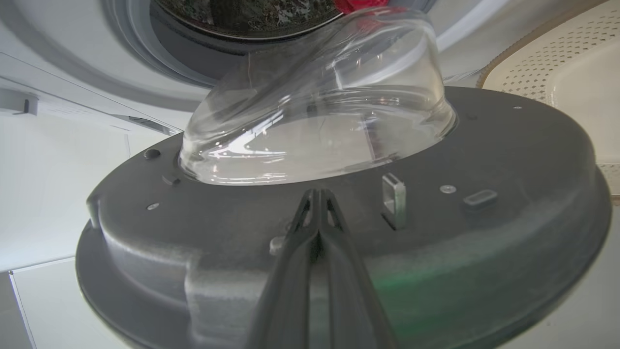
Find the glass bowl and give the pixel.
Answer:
[315, 106]

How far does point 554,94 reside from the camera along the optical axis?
0.342m

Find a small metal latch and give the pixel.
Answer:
[393, 197]

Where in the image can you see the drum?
[242,15]
